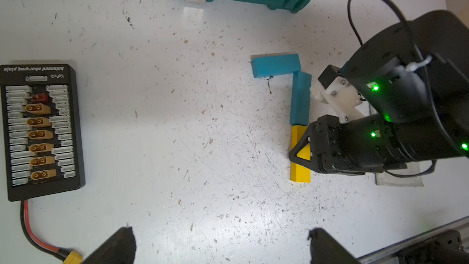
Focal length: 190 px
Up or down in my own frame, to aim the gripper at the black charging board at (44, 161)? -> Down.
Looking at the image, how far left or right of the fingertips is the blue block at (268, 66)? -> Right by 7.9 centimetres.
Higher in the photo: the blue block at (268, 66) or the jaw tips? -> The blue block at (268, 66).
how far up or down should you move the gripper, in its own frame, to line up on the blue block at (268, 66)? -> Up by 2.5 centimetres.
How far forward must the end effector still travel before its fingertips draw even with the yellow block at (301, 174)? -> 20.1 centimetres.
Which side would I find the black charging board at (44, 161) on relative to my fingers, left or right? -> Left.
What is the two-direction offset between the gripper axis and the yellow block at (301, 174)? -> Right by 13.5 centimetres; down by 12.8 centimetres.
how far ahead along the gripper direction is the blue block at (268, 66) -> 27.7 centimetres.
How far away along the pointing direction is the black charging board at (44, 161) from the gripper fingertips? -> 11.4 centimetres.
